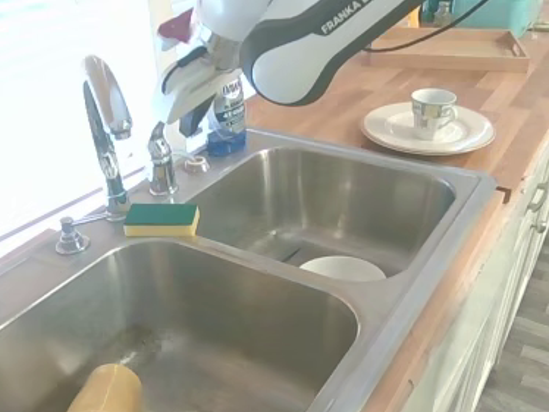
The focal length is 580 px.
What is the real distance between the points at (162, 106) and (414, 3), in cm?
33.0
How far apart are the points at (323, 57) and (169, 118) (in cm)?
23.6
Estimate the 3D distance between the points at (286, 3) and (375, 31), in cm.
11.4
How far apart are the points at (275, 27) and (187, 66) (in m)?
0.156
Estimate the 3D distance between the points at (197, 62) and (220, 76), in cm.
6.4
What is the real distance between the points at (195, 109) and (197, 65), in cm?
10.0
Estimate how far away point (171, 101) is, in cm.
70.7
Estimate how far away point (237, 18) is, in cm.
65.6
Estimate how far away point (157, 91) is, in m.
0.709
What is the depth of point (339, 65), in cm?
58.2
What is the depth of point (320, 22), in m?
0.554
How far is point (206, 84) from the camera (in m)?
0.749
